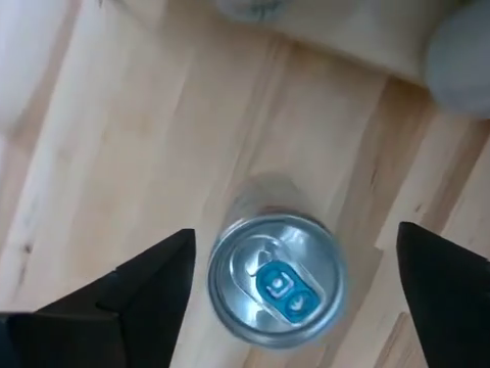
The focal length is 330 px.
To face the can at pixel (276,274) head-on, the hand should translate 0.1 centimeters to the left and 2.2 centimeters down.
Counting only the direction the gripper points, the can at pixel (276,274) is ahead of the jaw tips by 1.5 centimeters.
